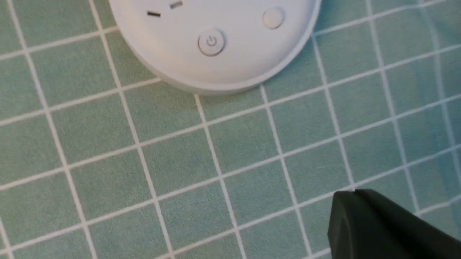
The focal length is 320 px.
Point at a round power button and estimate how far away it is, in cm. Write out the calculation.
Position in the image: (211, 42)
Opposite edges: (211, 28), (211, 56)
Size in the image = 56 - 28 = 28 px
True size: about 1.5 cm
Depth = focal length * true size / size in the image = 320 * 1.5 / 28 = 17.1 cm
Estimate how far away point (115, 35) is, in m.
0.21
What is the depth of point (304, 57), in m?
0.23
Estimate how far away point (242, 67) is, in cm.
19.5
